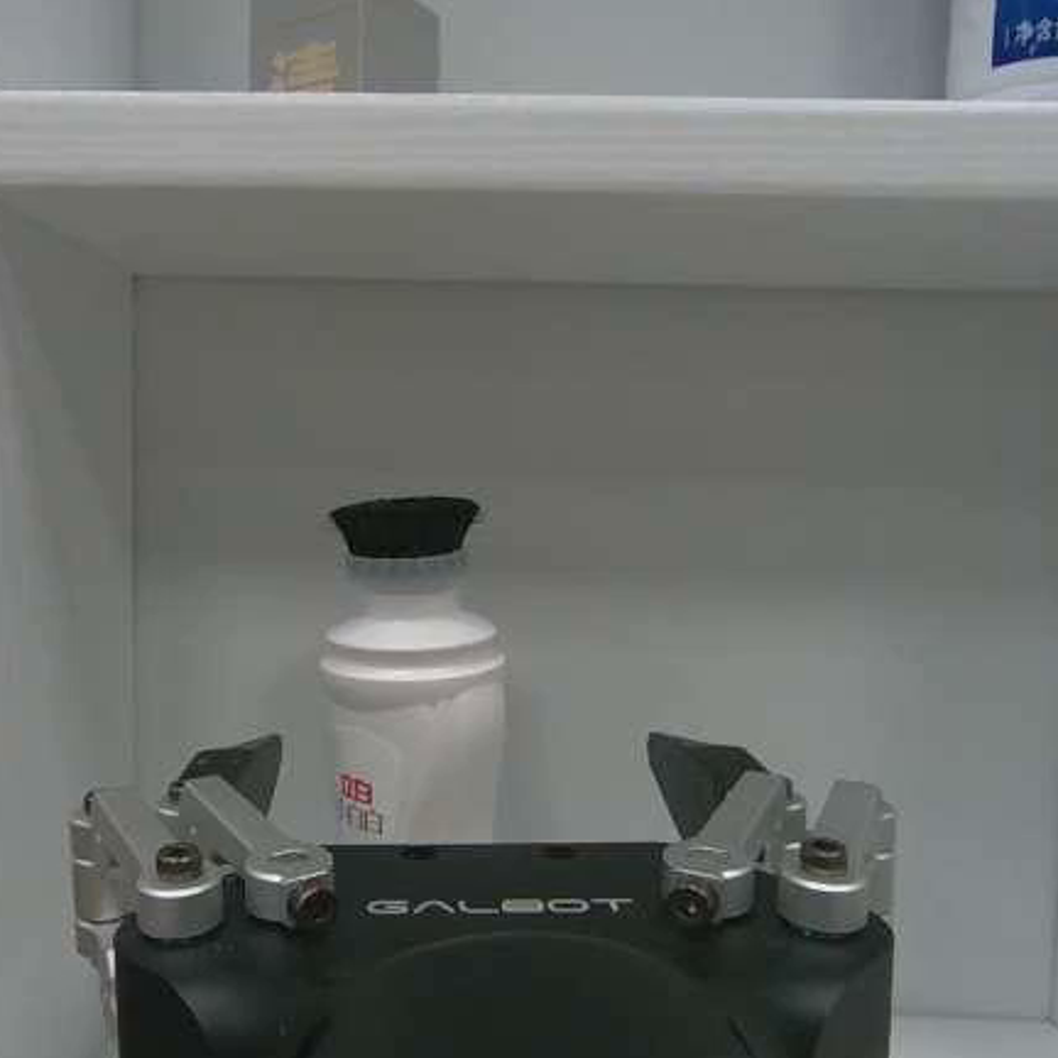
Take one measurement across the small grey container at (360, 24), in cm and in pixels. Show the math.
Real size ≈ 4.4 cm
Opposite edges: (251, 24), (439, 24)
Apparent size = 439 - 251 = 188 px
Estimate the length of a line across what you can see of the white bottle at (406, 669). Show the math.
Real size ≈ 4.0 cm
Opposite edges: (319, 669), (505, 669)
Apparent size = 505 - 319 = 186 px
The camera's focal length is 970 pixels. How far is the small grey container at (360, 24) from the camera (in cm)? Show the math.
Distance = focal length * real size / apparent size = 970 * 4.4 / 188 = 22.7 cm
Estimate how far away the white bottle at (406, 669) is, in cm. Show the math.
Distance = focal length * real size / apparent size = 970 * 4.0 / 186 = 20.9 cm
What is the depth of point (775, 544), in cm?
27.2
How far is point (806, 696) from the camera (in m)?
0.275
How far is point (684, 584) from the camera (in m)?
0.274
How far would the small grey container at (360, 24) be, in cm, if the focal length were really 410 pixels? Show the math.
Distance = focal length * real size / apparent size = 410 * 4.4 / 188 = 9.6 cm
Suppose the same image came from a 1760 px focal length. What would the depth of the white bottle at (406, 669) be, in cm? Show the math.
Distance = focal length * real size / apparent size = 1760 * 4.0 / 186 = 37.8 cm
